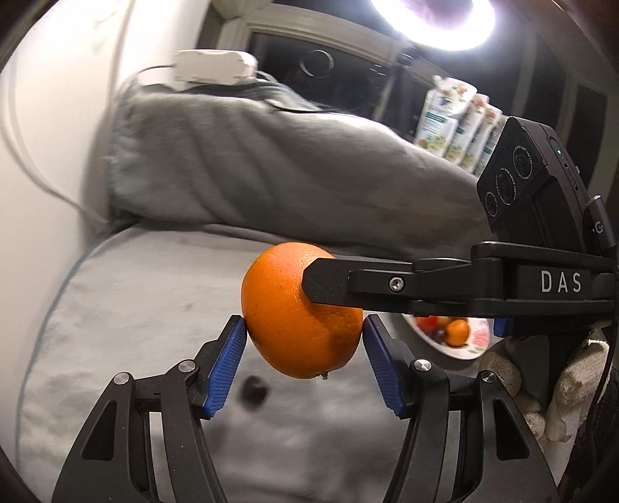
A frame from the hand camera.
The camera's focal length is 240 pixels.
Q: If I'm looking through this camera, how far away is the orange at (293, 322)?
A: Approximately 10.0 cm.
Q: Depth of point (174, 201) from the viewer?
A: Approximately 29.0 cm.
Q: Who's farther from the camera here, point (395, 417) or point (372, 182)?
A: Point (372, 182).
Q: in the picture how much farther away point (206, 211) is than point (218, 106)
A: Approximately 8.2 cm.
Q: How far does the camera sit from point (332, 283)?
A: Approximately 9.3 cm.
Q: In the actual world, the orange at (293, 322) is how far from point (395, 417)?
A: Approximately 17.7 cm.
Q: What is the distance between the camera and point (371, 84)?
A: Approximately 32.5 cm.
